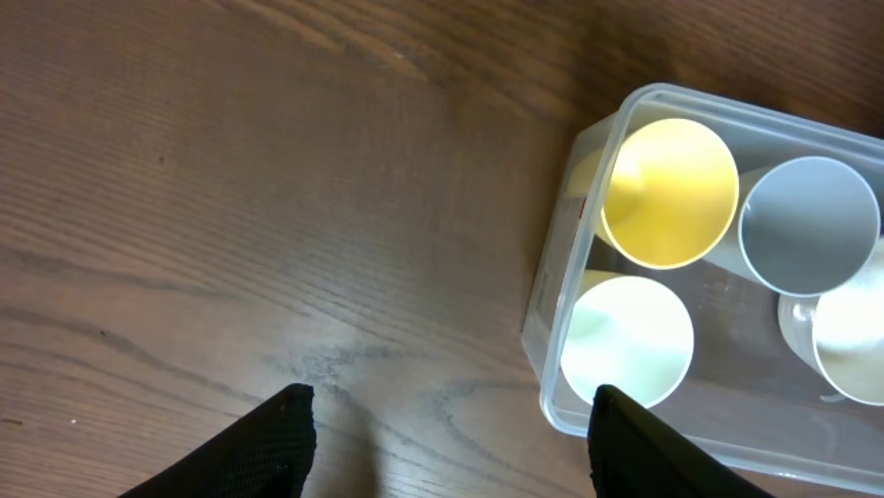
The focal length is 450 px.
How far does the hand have to reach forward to get level with the container at pixel (753, 407)?
[1] 96 millimetres
[2] 48 millimetres
[3] 193 millimetres
Answer:
[3]
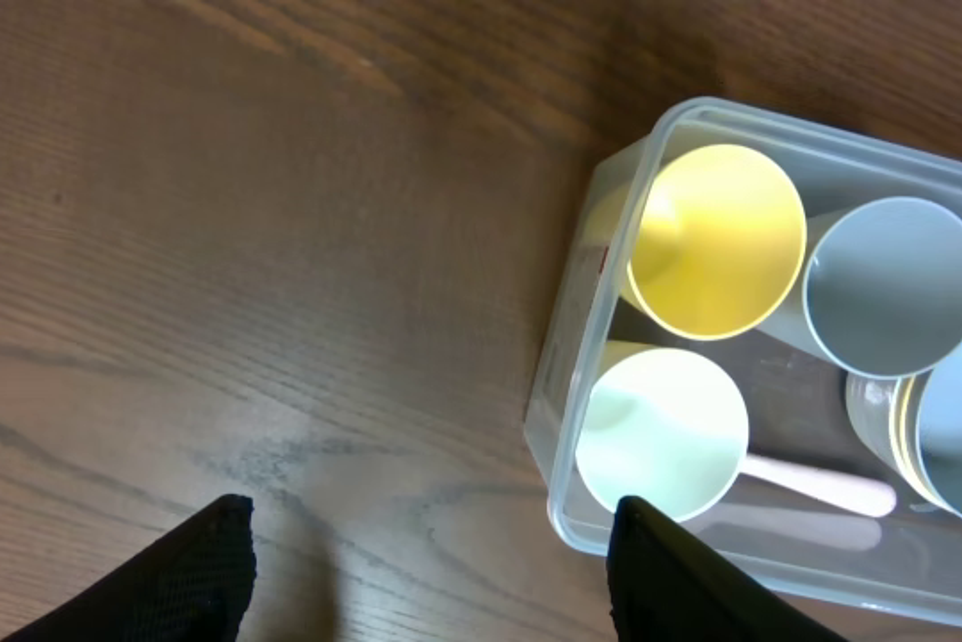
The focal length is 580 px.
How far does the hand have to reach forward to get level with the container at pixel (911, 573)?
[1] 143 millimetres
[2] 294 millimetres
Answer:
[1]
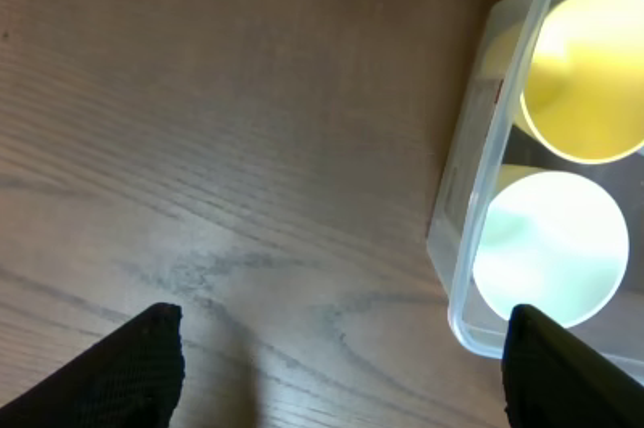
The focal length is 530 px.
How far does the hand have to reach forward to get level with the white cup at pixel (551, 258)?
[1] 127 millimetres
[2] 279 millimetres
Answer:
[1]
